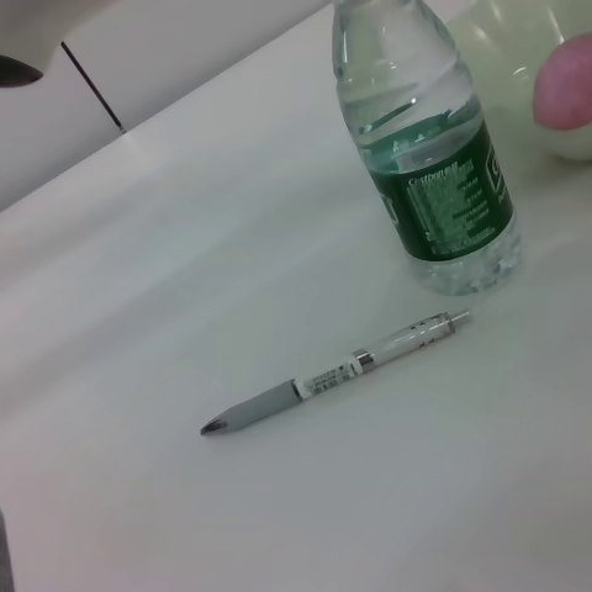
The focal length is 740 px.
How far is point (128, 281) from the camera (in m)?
0.544
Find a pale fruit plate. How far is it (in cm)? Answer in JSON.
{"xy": [498, 31], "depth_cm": 51.9}
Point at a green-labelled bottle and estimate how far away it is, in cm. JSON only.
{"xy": [431, 160], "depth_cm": 33.0}
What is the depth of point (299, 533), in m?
0.317
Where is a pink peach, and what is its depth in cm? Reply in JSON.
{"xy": [591, 73], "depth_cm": 39.5}
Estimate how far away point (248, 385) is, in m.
0.402
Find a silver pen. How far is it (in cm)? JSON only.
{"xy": [338, 370], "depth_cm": 37.0}
